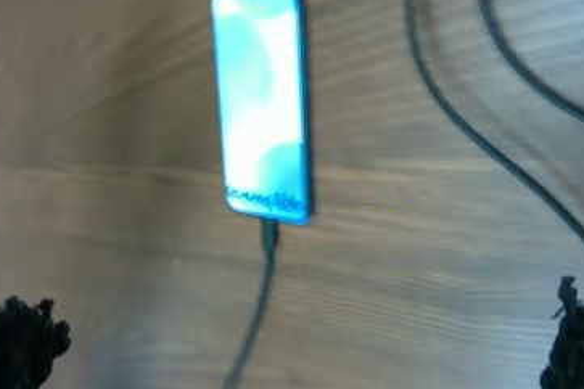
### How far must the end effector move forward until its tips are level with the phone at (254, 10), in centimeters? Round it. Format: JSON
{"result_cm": 28}

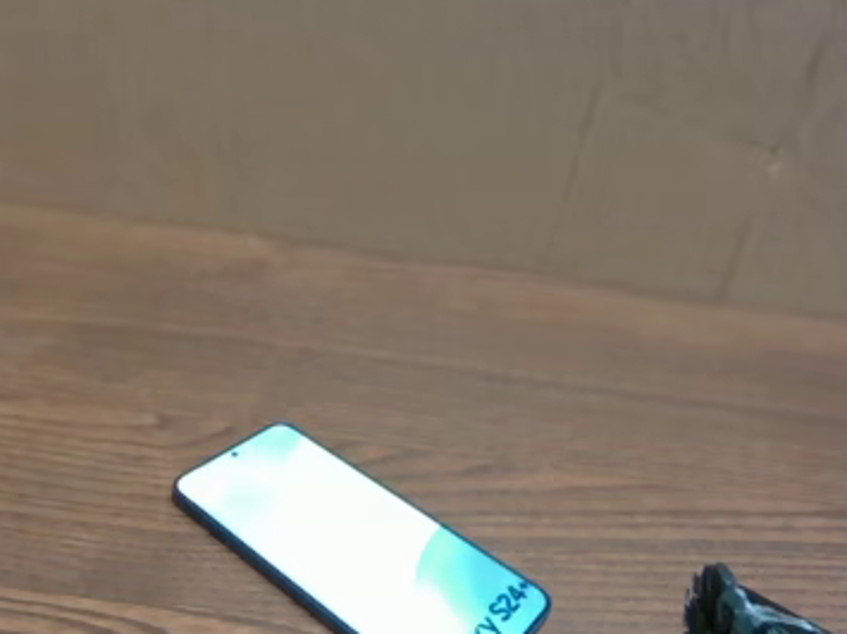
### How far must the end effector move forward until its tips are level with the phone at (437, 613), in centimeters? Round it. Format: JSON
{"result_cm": 15}

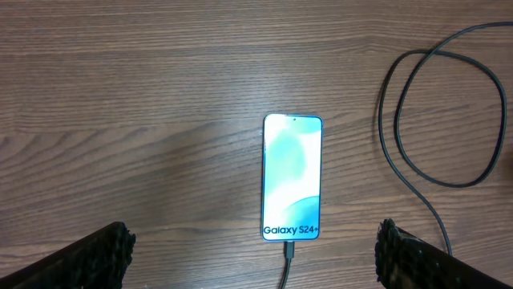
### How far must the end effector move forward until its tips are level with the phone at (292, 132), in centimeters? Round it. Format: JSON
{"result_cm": 23}

